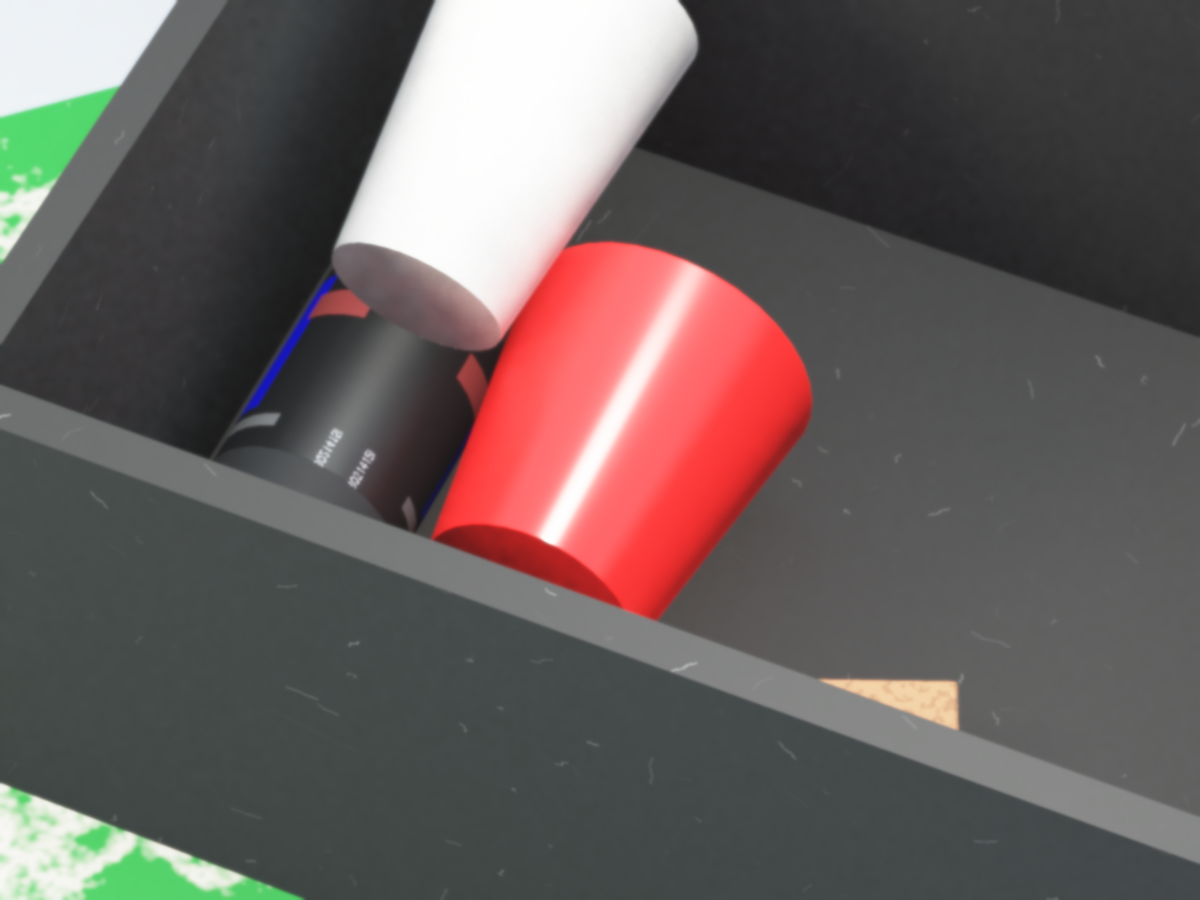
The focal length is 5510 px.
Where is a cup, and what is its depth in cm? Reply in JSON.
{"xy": [502, 154], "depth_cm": 153.2}
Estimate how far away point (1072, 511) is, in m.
1.606
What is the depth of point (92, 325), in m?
1.488
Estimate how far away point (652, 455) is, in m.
1.522
